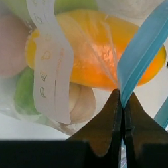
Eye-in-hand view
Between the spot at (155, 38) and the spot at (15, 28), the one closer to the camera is the spot at (155, 38).
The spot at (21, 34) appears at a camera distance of 26.5 cm.
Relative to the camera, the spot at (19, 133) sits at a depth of 31.6 cm.
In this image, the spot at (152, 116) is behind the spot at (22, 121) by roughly 6.9 cm.
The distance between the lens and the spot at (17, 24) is 26.1 cm.
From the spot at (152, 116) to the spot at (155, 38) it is 27.9 cm.
